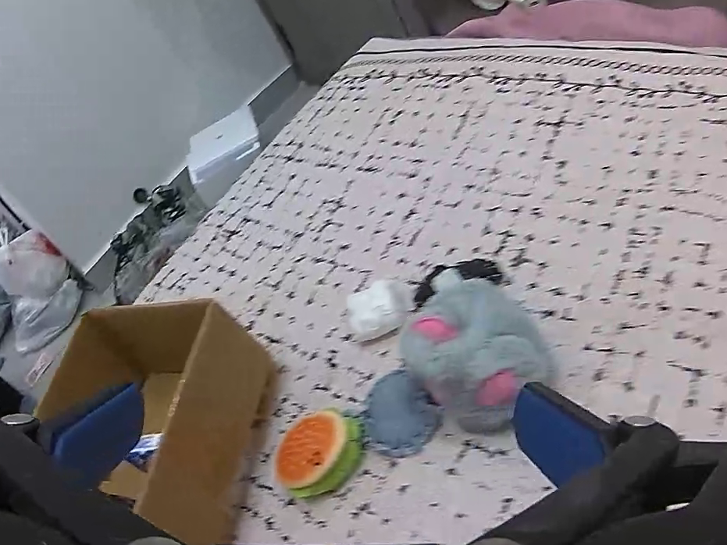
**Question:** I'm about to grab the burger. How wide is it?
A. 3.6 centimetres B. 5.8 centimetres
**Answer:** B

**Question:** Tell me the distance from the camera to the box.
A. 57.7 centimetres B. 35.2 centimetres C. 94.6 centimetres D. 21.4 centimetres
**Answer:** B

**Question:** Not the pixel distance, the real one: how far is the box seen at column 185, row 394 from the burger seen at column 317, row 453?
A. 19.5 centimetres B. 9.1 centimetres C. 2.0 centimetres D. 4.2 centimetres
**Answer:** B

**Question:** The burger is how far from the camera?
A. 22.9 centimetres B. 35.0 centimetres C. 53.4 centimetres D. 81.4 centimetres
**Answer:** B

